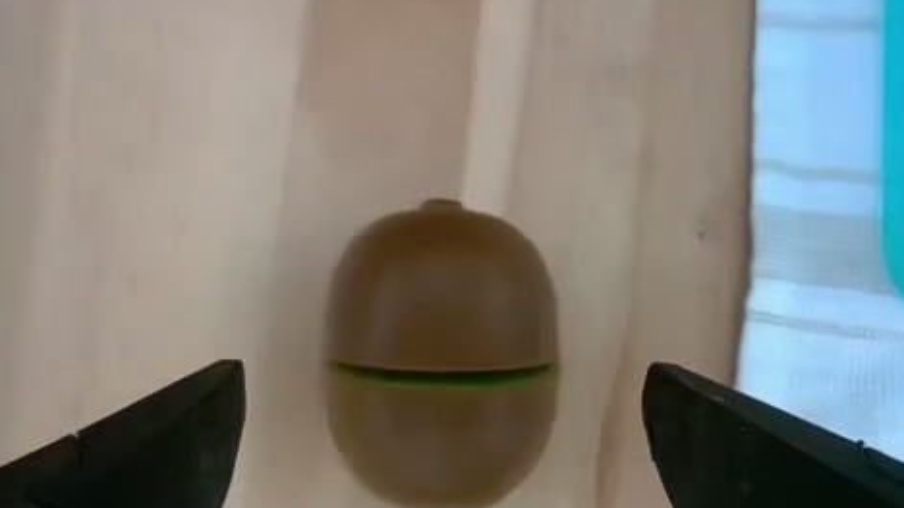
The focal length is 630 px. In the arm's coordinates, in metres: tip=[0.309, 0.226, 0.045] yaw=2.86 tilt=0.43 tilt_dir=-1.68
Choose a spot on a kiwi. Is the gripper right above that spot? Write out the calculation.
Kiwi: pixel (443, 381)
Spot straight below the gripper: (447, 387)
Gap right in the picture ≈ 0.000 m
Gap up in the picture ≈ 0.001 m
Picture right, in the arm's axes = (cos(yaw), sin(yaw)) = (cos(2.86), sin(2.86)) = (-0.961, 0.278)
Picture up, in the arm's axes = (-sin(yaw), cos(yaw)) = (-0.278, -0.961)
Move = gap right × picture right + gap up × picture up = 0.000 × (-0.961, 0.278) + 0.001 × (-0.278, -0.961) = (0.000, -0.001) m
New position = tip + move = (0.309, 0.226) + (0.000, -0.001) = (0.309, 0.225) m
Length of the move = √(0.000² + (-0.001)²) = 0.001 m
Lined up (within 0.02 m)? 0.001 < 0.02, so yes
